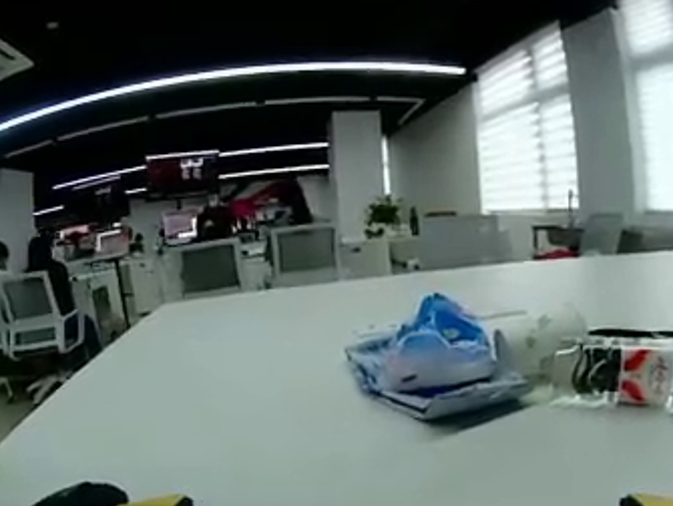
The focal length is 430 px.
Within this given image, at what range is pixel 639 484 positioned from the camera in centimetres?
18.8

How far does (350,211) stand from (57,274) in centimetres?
403.0

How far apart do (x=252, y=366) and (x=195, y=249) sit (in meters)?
2.218

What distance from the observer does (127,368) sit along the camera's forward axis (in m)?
0.585

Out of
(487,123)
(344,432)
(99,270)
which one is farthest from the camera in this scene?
(487,123)

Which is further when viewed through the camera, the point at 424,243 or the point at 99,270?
the point at 99,270

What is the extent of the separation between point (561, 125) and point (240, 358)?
12.729 feet

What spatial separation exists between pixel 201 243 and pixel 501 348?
2.443 meters

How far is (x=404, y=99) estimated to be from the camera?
599.0 centimetres

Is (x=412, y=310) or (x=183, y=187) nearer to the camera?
(x=412, y=310)

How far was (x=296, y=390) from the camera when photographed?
1.461 ft

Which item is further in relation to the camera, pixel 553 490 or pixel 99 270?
pixel 99 270

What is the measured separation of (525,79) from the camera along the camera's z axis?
157.13 inches

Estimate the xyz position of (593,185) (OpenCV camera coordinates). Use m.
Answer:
(2.078, -0.616, 3.029)

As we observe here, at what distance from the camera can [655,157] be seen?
7.568ft

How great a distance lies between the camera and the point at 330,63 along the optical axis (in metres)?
4.294

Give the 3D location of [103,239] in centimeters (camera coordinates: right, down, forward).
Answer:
(-214.4, -17.6, 348.5)

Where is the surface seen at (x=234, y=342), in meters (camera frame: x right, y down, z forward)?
(-0.172, 0.142, 0.678)

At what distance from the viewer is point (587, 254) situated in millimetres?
2367

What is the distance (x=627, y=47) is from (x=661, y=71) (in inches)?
16.74

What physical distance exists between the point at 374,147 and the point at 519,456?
19.790ft

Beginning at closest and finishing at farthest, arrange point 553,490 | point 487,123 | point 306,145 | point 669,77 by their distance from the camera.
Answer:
point 553,490 < point 669,77 < point 487,123 < point 306,145

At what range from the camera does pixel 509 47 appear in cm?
418.7
